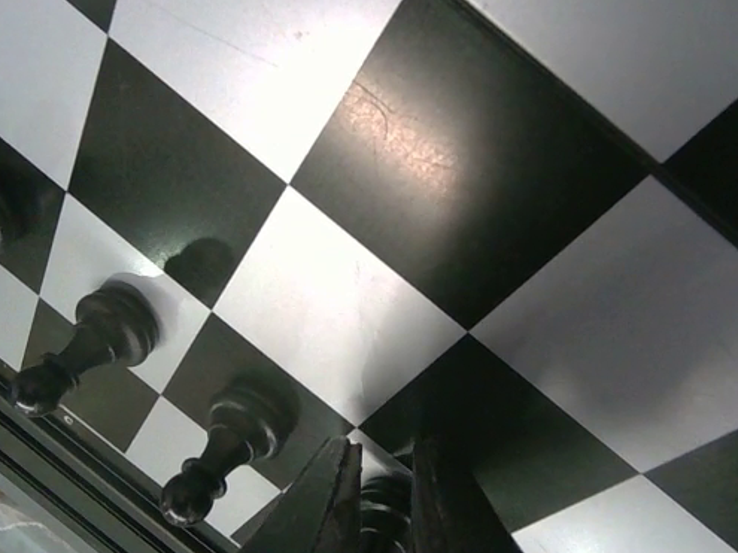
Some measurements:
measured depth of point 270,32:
68 millimetres
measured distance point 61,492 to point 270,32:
215 millimetres
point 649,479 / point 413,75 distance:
63 millimetres
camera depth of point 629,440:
78 millimetres
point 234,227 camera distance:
87 millimetres
